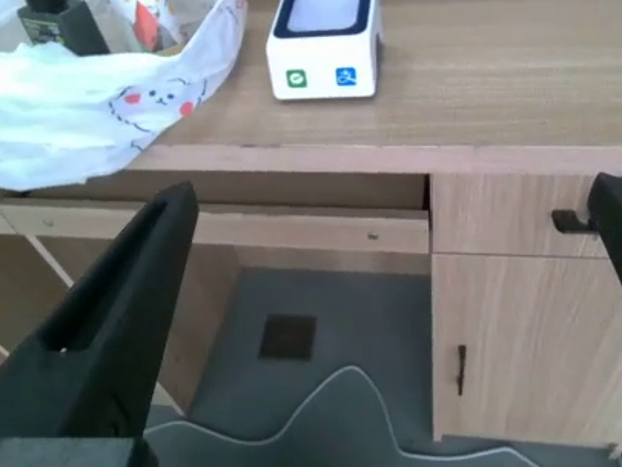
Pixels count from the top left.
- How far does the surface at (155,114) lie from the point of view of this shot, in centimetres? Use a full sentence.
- From where the picture was taken, the surface at (155,114) is about 43.2 cm away.
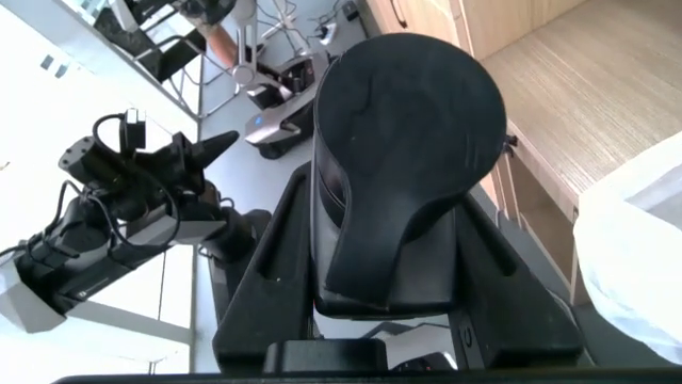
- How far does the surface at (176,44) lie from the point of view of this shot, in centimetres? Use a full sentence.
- From where the picture was taken, the surface at (176,44) is about 245.6 cm away.
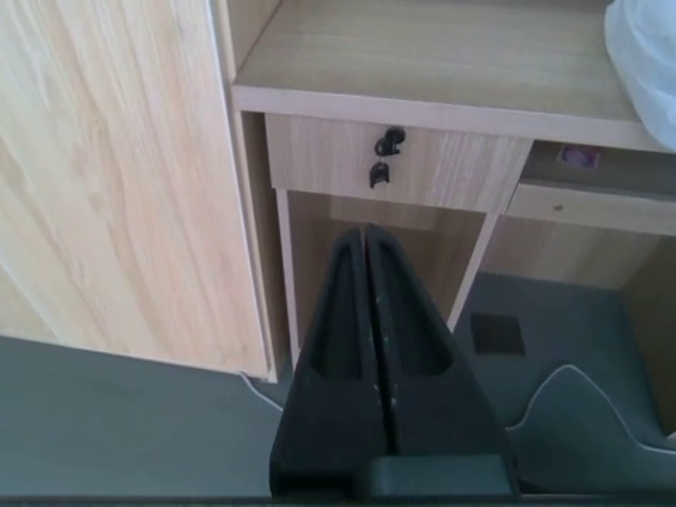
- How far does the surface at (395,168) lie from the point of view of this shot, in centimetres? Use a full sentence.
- From where the picture was taken, the surface at (395,168) is about 54.8 cm away.
